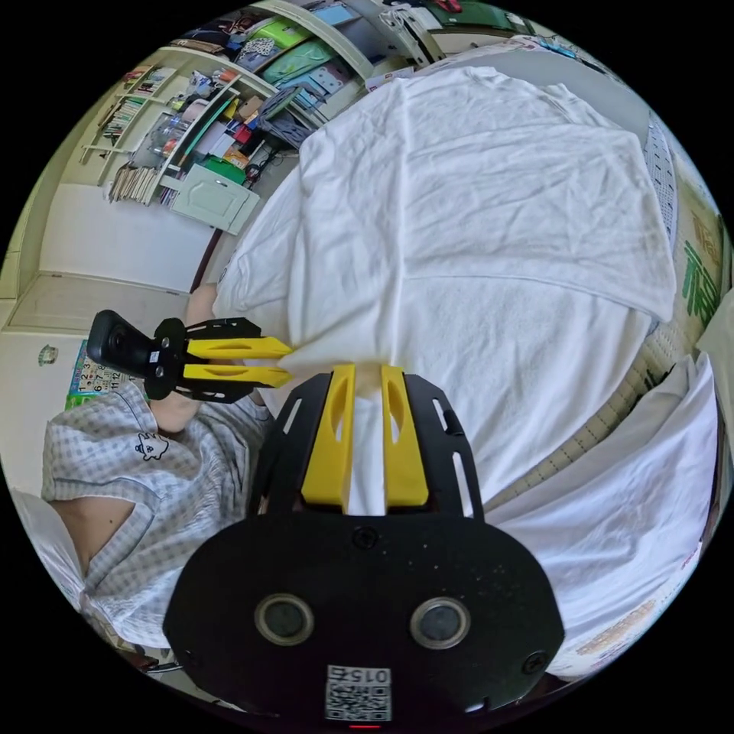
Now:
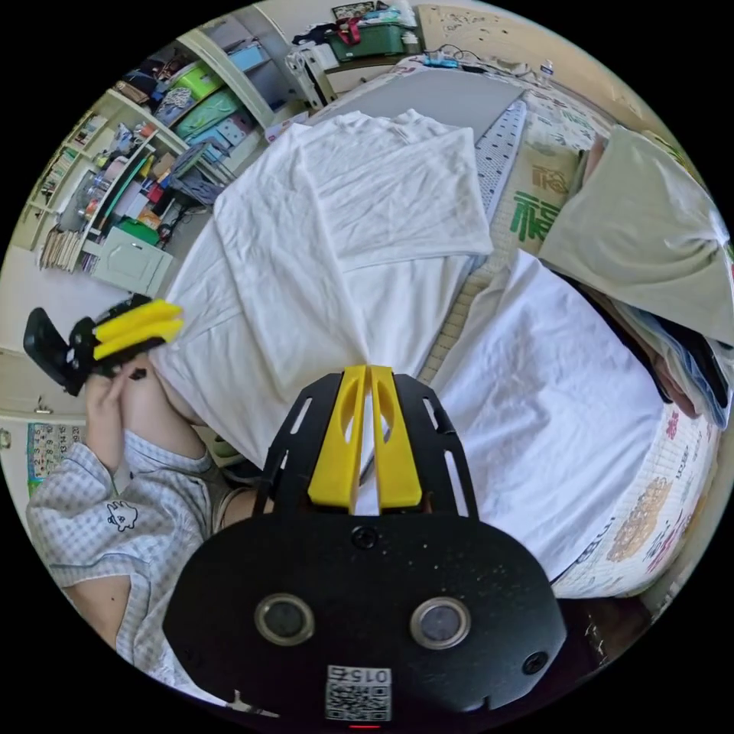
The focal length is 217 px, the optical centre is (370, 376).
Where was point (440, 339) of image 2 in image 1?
[592, 422]
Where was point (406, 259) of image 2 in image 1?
[590, 292]
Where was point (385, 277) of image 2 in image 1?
[559, 308]
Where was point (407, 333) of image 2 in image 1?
[562, 404]
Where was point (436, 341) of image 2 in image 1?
[587, 423]
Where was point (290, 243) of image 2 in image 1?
[417, 205]
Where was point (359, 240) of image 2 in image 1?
[528, 233]
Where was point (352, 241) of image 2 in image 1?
[517, 232]
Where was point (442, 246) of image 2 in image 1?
[629, 290]
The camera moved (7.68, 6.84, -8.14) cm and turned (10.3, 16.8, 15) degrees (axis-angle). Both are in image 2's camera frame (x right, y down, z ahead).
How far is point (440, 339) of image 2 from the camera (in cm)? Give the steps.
In image 1: (592, 422)
Lens distortion: too large to triangulate
Depth ≈ 26.5 cm
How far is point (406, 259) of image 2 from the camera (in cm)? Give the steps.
In image 1: (590, 292)
Lens distortion: too large to triangulate
Depth ≈ 26.5 cm
